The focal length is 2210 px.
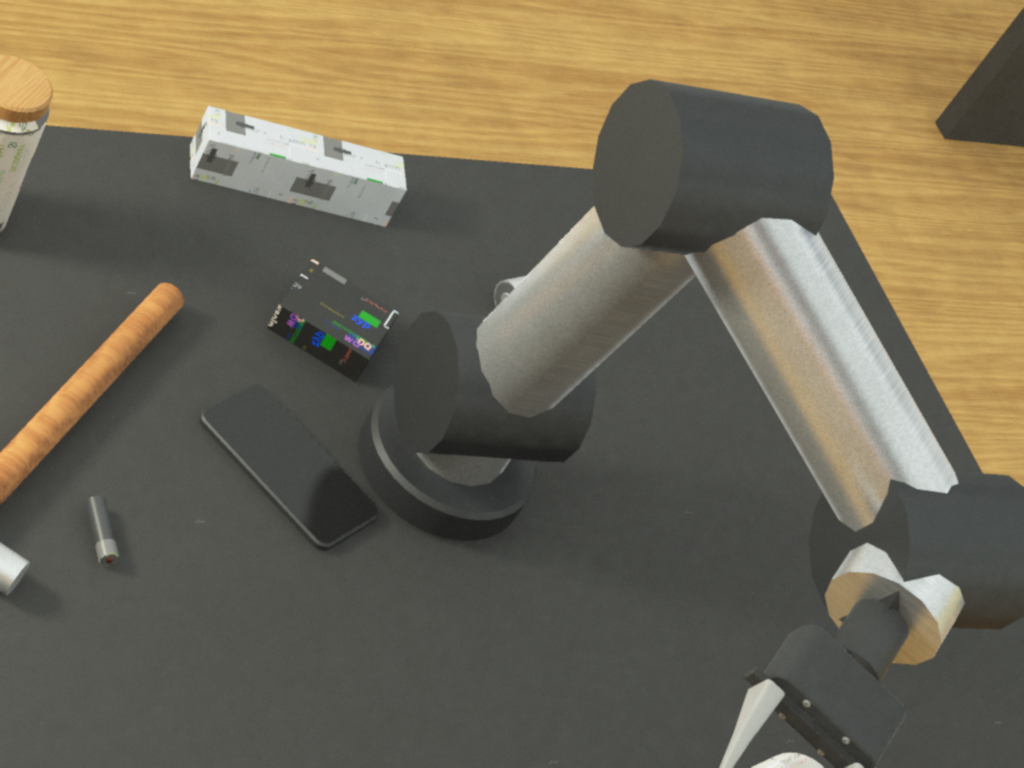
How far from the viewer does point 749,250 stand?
4.595ft

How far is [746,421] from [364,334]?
37.7cm

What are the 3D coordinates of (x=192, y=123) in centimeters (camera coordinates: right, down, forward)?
(-41.4, -33.8, 287.0)

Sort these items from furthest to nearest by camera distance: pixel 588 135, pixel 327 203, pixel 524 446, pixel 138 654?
pixel 588 135 → pixel 327 203 → pixel 524 446 → pixel 138 654

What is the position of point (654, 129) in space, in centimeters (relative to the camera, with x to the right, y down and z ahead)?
(8.9, -16.0, 138.7)

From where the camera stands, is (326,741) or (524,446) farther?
(524,446)

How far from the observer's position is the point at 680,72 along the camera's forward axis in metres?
3.440

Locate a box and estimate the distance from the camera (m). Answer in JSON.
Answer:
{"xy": [297, 167], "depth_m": 1.832}

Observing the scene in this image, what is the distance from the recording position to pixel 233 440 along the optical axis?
1.651m

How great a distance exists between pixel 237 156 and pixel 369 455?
0.298 m

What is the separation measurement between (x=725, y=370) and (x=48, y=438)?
0.662m

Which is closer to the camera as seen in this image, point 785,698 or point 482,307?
point 785,698

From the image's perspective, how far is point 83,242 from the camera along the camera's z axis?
68.07 inches

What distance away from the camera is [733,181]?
4.519ft

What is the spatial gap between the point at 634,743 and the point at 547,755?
78 millimetres

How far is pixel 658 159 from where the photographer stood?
4.528ft

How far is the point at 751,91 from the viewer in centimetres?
349.3

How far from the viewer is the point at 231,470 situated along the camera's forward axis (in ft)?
5.389
